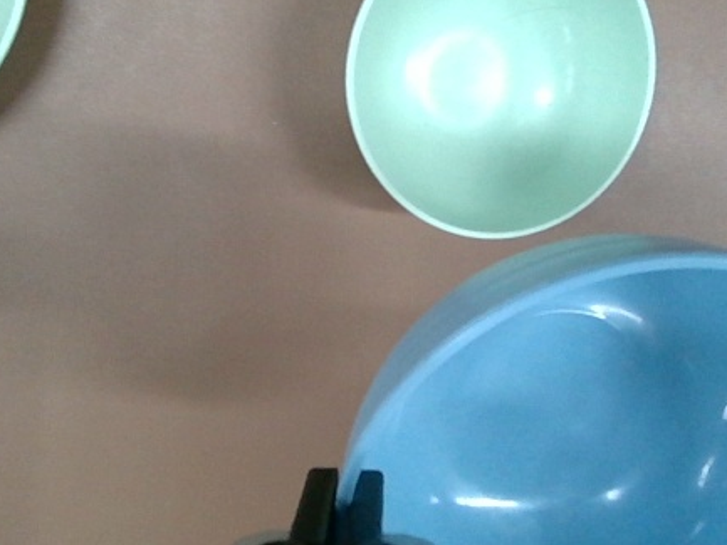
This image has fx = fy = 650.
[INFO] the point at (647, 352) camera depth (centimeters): 18.3
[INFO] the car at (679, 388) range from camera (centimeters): can't see any car
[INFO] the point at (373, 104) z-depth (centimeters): 29.2
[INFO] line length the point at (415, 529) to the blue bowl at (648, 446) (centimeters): 7.3
